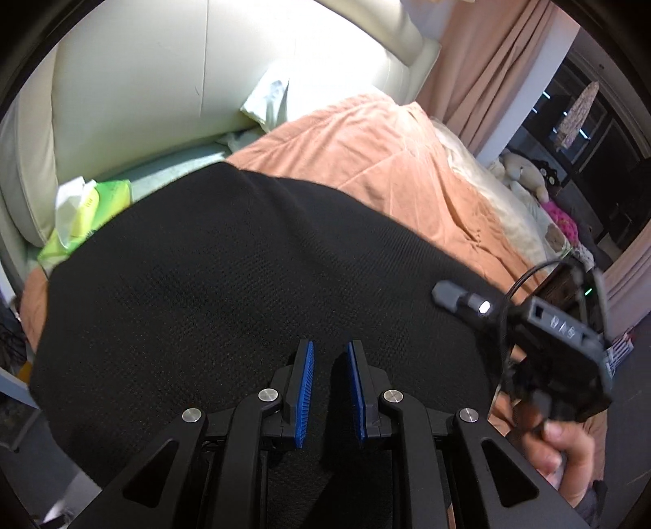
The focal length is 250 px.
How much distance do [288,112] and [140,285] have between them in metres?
0.362

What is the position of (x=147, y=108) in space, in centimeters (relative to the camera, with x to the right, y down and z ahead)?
(-23.6, -22.7, 20.3)

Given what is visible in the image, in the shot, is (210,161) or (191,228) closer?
(191,228)

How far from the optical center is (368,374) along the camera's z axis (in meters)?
0.090

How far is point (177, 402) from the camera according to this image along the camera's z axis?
8.3cm

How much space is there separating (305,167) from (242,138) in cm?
18.7

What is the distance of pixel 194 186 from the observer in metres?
0.134

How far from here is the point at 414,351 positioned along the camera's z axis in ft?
0.441

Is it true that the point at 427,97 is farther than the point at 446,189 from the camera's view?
Yes

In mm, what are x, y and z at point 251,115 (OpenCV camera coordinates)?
(-132, -289, 352)

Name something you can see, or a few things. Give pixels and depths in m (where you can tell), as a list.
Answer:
- cream headboard (134,69)
- orange bedspread (379,151): 0.363 m
- white pillow (269,98): 0.333 m
- green tissue pack (81,212)
- pants (228,277): 0.118 m

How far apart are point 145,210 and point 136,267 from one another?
39mm

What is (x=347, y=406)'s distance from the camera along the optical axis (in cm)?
10.8

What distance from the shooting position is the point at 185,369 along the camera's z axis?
0.091 metres

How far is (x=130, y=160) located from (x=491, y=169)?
1621 millimetres

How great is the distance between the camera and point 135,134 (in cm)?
21.9

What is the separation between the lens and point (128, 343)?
8.5 centimetres

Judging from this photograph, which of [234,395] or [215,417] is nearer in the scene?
[215,417]
